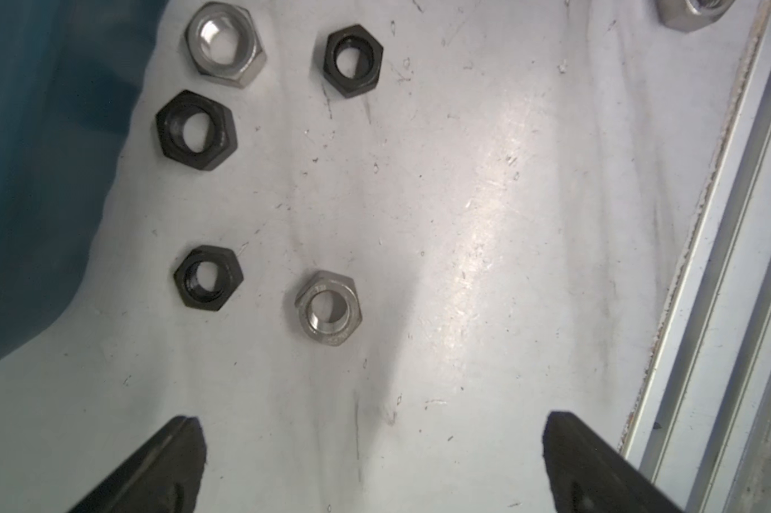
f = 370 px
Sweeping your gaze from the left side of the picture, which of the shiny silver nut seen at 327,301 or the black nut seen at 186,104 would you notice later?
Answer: the shiny silver nut
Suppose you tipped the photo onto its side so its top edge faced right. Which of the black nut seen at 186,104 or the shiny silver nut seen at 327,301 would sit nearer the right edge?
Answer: the black nut
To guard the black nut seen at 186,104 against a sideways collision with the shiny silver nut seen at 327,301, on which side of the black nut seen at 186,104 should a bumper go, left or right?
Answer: right
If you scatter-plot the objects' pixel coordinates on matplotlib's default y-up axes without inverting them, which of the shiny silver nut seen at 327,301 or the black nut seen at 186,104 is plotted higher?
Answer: the shiny silver nut
